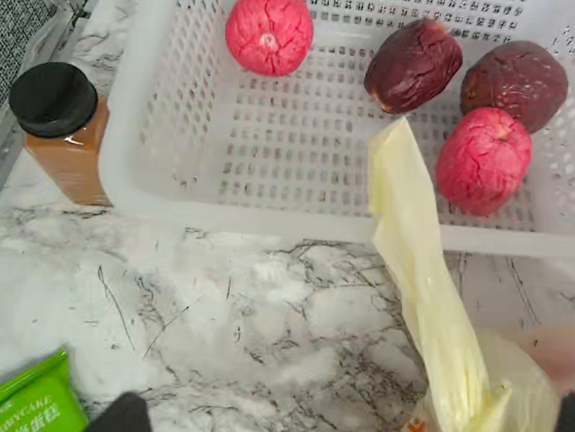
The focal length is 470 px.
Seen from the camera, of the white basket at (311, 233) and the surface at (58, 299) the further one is the surface at (58, 299).
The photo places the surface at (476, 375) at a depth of 17 cm.
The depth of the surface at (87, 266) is 35 cm.
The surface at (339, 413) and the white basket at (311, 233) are 13 cm apart.
